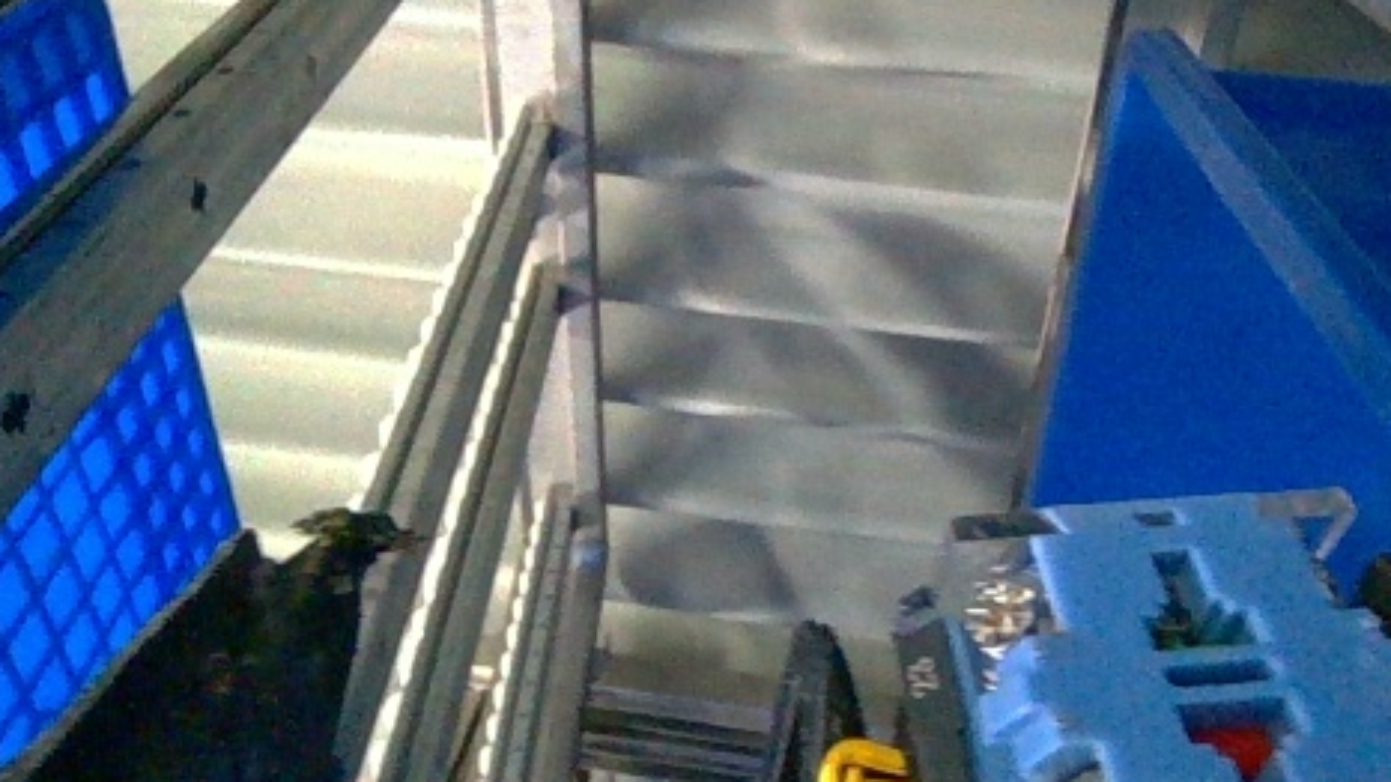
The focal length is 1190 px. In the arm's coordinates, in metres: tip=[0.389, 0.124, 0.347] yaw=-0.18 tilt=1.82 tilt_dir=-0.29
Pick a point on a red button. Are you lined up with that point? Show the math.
Red button: at (1246, 747)
Going straight down, the gripper lands at: (971, 602)
Offset right in the picture ≈ -0.009 m, after correcting for the viewing angle (in raw pixels, the point is right of the landing spot)
Offset up in the picture ≈ 0.001 m
Picture right, in the arm's axes = (cos(yaw), sin(yaw)) = (cos(-0.18), sin(-0.18)) = (0.984, -0.179)
Picture up, in the arm's axes = (-sin(yaw), cos(yaw)) = (0.179, 0.984)
Move = offset right × picture right + offset up × picture up = -0.009 × (0.984, -0.179) + 0.001 × (0.179, 0.984) = (-0.009, 0.003) m
Target = tip + move = (0.389, 0.124) + (-0.009, 0.003) = (0.380, 0.127) m
Length of the move = √((-0.009)² + 0.003²) = 0.009 m
Lined up (within 0.02 m)? 0.009 < 0.02, so yes
